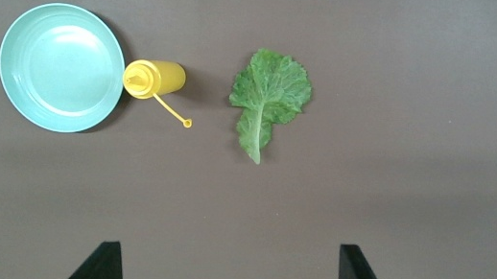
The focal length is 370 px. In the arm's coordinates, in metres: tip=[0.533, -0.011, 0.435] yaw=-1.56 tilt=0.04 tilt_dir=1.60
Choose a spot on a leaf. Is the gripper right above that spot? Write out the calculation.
Leaf: at (272, 91)
Spot straight below the gripper: (260, 124)
Gap right in the image ≈ 0.018 m
Gap up in the image ≈ 0.051 m
Image right, in the arm's axes = (cos(yaw), sin(yaw)) = (cos(-1.56), sin(-1.56)) = (0.011, -1.000)
Image up, in the arm's axes = (-sin(yaw), cos(yaw)) = (1.000, 0.011)
Move = gap right × image right + gap up × image up = 0.018 × (0.011, -1.000) + 0.051 × (1.000, 0.011) = (0.051, -0.017) m
Goal = tip + move = (0.533, -0.011) + (0.051, -0.017) = (0.584, -0.028) m
Distance to move = √(0.051² + (-0.017)²) = 0.054 m
Lined up (within 0.02 m)? 0.054 ≥ 0.02, so no
